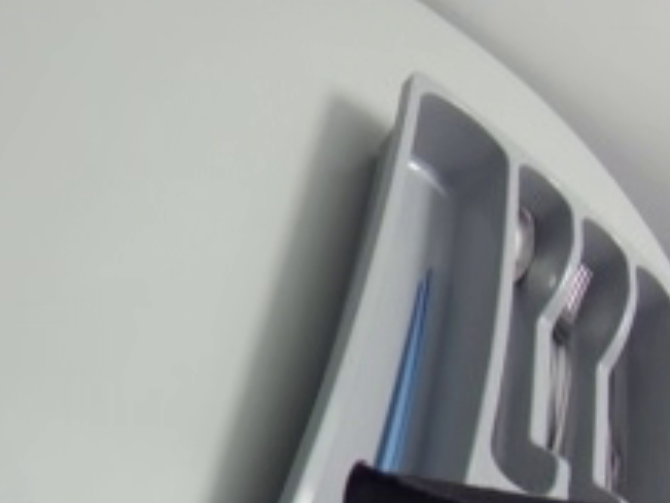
the point at (501,146) / the point at (189,16) distance (centimeters) = 22.4
farther from camera (the point at (501,146) vs the point at (106,211)) = point at (501,146)
line length the point at (378,334) to the point at (106,211) (centimeters) = 16.3
the point at (128,38) depth (from camera) (centimeters) = 40.4
